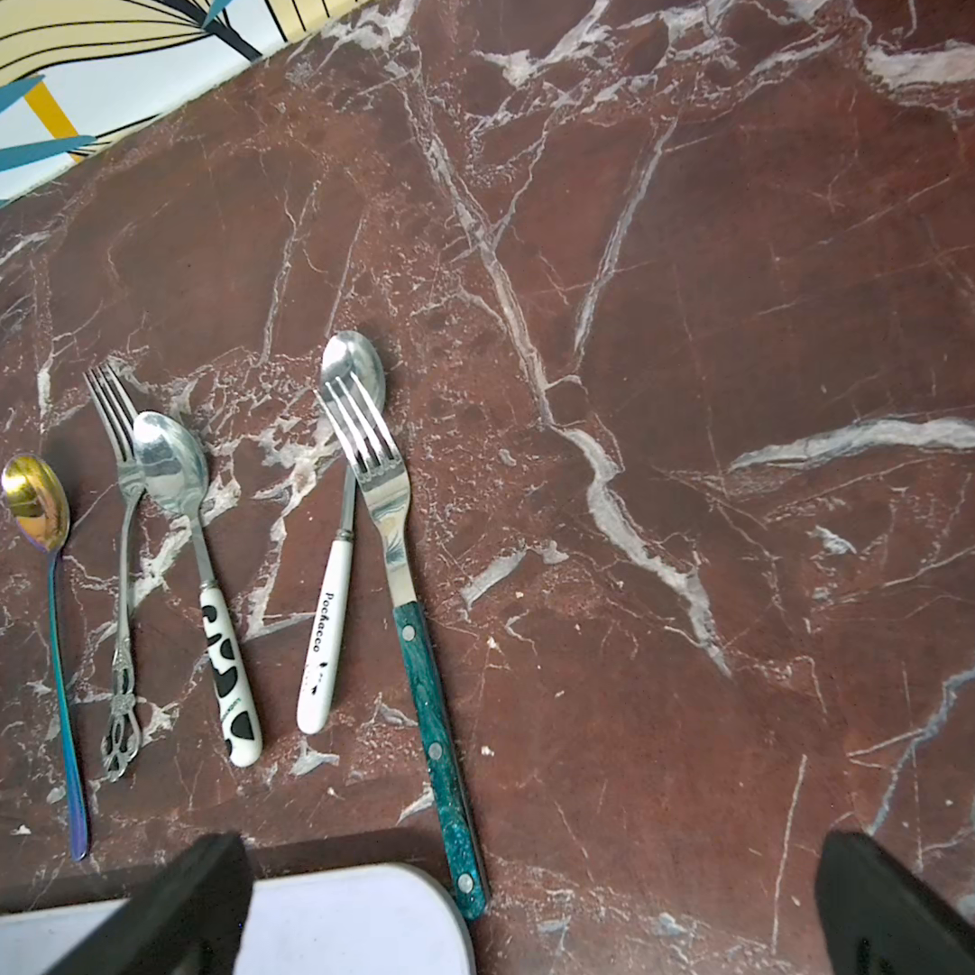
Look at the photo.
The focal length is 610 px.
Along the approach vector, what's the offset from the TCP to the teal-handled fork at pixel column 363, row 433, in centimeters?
I'd say 21.3 centimeters.
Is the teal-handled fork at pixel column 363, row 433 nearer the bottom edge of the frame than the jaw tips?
No.
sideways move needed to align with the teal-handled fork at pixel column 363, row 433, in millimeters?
Maybe 80 millimeters left.
